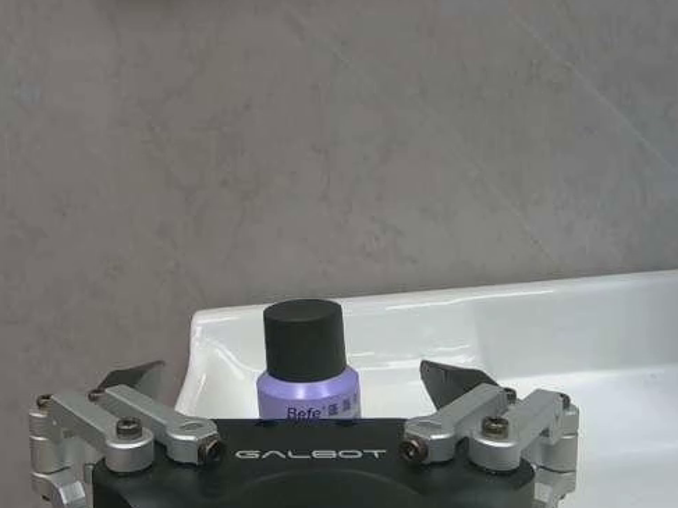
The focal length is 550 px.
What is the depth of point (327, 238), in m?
0.44
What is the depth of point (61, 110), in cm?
43.3
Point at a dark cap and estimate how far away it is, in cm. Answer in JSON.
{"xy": [301, 329], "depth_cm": 22.0}
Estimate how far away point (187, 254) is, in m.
0.45
